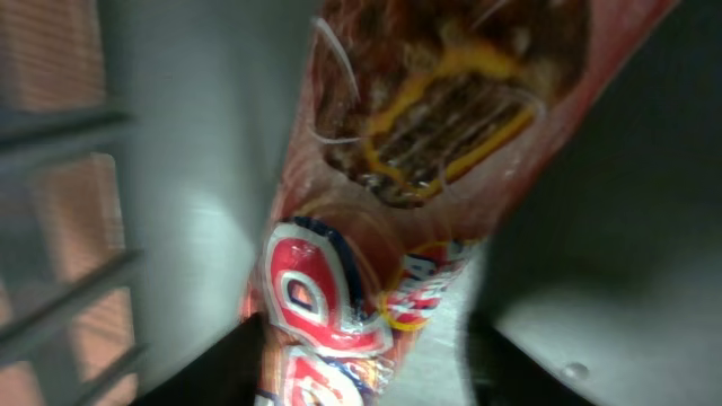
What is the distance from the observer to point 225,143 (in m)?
0.081

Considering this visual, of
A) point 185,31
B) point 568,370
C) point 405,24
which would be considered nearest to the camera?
point 405,24

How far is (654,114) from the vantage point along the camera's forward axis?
0.064 meters

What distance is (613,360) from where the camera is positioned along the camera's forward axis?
0.288 ft

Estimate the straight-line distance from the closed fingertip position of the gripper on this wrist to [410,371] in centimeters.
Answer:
2.3

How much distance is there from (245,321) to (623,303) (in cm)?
8.6

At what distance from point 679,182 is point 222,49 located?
0.091 meters

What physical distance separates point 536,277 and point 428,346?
0.116 feet

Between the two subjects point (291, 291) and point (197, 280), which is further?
point (197, 280)

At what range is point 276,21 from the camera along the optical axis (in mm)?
67

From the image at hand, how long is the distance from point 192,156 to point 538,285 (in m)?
0.085

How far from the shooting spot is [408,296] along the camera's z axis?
0.068 m

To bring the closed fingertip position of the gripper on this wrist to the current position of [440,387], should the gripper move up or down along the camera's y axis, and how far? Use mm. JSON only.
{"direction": "down", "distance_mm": 20}

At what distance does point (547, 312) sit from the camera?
0.086 meters

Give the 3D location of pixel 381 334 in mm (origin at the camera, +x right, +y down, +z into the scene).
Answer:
(4, 26, 72)

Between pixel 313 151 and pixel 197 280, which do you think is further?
pixel 197 280

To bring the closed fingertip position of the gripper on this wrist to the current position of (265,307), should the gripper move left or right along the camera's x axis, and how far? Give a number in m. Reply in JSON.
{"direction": "left", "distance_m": 0.020}

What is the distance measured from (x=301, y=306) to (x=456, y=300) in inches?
1.57

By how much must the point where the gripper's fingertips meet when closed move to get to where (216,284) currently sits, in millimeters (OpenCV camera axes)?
(-41, -11, 8)

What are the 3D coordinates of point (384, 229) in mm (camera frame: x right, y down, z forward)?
(3, 4, 63)

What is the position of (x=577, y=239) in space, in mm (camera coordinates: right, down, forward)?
(45, 8, 77)

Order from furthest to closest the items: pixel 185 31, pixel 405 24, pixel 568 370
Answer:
pixel 568 370, pixel 185 31, pixel 405 24

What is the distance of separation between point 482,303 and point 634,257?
0.033 meters

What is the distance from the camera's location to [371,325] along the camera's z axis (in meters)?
0.071

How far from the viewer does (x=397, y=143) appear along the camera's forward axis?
0.188 feet

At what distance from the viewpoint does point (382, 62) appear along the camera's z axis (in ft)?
0.177
